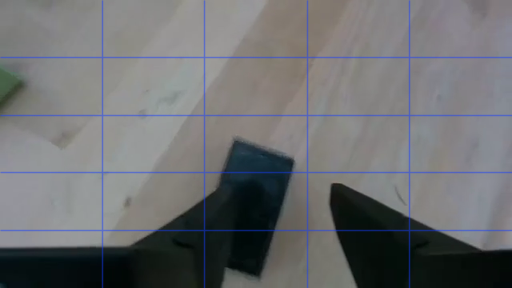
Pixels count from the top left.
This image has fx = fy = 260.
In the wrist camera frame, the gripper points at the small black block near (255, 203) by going down.
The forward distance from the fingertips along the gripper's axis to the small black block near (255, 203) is 0.7 cm.
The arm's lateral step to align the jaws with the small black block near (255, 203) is 1.1 cm to the left.
